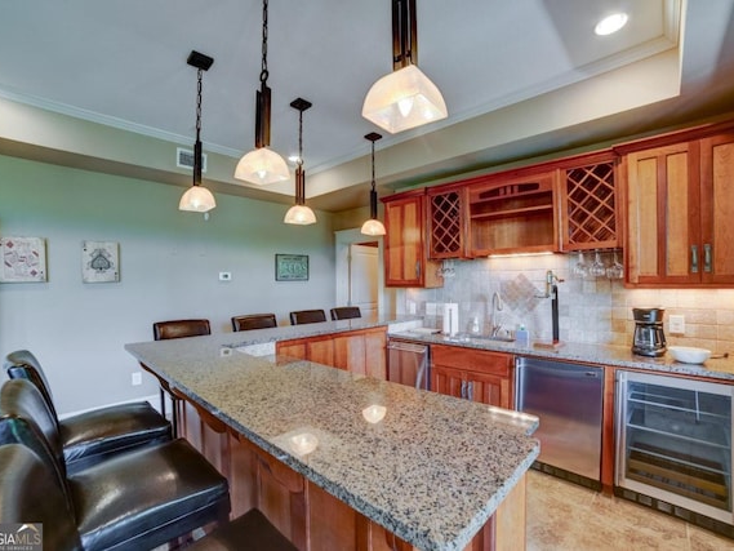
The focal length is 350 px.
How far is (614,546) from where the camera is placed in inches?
71.1

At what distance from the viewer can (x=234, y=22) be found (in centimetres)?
196

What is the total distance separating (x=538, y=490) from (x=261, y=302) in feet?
12.1

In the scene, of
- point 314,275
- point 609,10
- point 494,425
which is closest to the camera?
point 494,425

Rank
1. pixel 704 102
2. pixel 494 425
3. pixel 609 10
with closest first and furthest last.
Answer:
1. pixel 494 425
2. pixel 609 10
3. pixel 704 102

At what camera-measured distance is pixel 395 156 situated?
359cm

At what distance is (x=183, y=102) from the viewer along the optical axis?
2816 millimetres

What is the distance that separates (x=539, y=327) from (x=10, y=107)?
459 cm

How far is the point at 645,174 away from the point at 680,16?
3.00ft

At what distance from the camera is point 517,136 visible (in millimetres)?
2730

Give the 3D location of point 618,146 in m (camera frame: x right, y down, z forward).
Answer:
(1.74, -0.89, 2.40)

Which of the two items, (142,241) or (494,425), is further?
(142,241)

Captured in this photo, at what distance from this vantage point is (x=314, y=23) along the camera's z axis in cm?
196

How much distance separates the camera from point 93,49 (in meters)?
2.19

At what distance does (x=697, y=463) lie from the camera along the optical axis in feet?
6.55

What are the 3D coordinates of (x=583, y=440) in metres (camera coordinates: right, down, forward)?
(1.44, 1.10, 2.31)

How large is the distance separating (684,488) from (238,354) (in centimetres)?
272

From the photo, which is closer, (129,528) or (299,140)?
(129,528)

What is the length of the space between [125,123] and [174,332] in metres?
1.93

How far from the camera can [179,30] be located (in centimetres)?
202

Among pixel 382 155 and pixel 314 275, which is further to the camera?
pixel 314 275

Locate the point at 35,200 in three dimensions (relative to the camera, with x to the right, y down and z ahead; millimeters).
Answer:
(-3003, -678, 3229)

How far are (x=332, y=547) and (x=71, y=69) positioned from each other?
3184 millimetres
